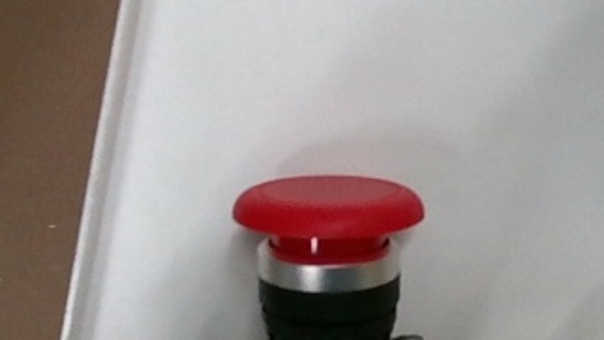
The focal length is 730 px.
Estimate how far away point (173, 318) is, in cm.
17.7
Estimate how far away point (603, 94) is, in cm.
17.3
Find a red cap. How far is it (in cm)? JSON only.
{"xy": [316, 218], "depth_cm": 14.9}
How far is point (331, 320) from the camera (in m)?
0.151
